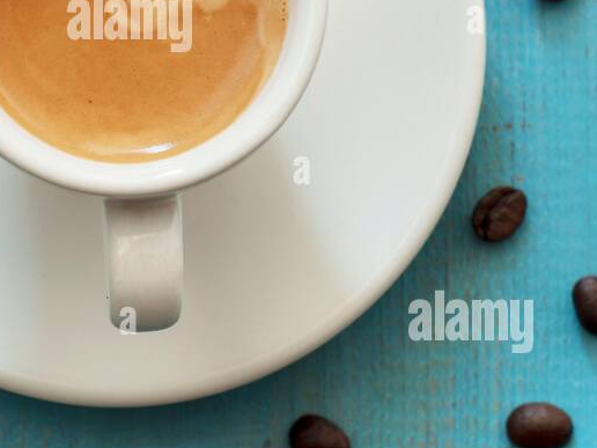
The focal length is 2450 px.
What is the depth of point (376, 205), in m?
0.427
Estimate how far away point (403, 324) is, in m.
0.457
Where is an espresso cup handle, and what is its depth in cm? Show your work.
Location: (145, 262)
Opposite edges: (142, 198), (145, 331)
Size in the image = √((145 − 142)² + (331 − 198)²) = 133 px
True size ≈ 2.1 cm
Distance = focal length × true size / size in the image = 2450 × 2.1 / 133 = 38.7 cm
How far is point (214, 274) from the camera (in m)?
0.426
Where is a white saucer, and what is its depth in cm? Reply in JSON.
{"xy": [20, 227], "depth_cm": 42.4}
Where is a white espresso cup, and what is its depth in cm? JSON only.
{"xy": [159, 177], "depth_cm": 38.3}
